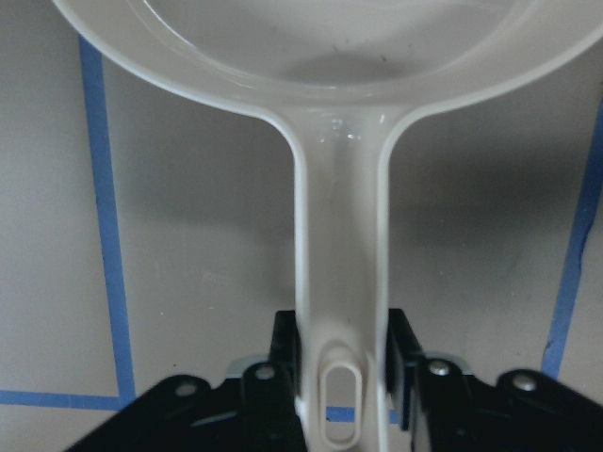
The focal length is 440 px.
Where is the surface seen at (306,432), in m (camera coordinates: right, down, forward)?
(-0.001, 0.070, 0.149)

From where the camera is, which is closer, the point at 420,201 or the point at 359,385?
the point at 359,385

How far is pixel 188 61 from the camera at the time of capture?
189 millimetres

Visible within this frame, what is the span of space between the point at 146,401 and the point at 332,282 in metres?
0.075

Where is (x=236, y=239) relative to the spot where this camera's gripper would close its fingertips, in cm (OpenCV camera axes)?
(-4.8, -3.1, 6.7)

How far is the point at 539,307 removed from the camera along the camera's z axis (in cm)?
23.3

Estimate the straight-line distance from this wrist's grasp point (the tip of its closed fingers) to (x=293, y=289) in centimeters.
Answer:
7.7

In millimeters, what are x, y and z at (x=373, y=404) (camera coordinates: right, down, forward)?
(22, 61, 149)

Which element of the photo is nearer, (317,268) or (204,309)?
(317,268)

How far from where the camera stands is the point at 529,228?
220 millimetres

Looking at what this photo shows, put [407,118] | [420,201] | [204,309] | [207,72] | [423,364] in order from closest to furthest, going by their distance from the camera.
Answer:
[423,364] → [407,118] → [207,72] → [420,201] → [204,309]

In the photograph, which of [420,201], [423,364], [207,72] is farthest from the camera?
[420,201]

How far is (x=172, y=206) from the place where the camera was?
0.727 feet

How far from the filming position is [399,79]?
0.196 metres

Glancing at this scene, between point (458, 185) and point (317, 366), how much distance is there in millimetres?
116

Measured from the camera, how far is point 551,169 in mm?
212

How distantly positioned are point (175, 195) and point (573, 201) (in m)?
0.196

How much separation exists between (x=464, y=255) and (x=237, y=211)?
4.62 inches

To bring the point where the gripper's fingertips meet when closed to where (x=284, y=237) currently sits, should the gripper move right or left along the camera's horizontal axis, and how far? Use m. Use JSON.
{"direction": "left", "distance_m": 0.024}

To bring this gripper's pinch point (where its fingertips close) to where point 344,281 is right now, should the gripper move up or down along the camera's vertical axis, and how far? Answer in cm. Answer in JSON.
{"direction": "up", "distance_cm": 1.9}

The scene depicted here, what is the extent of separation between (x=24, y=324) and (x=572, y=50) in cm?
28.8

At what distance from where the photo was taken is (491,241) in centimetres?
22.3

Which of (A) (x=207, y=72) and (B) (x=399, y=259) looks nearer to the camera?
(A) (x=207, y=72)

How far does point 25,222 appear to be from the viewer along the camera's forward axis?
0.226 metres

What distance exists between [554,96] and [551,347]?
133mm

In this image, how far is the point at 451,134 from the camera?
20.8 cm

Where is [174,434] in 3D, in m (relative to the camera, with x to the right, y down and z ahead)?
(-0.029, 0.045, 0.094)
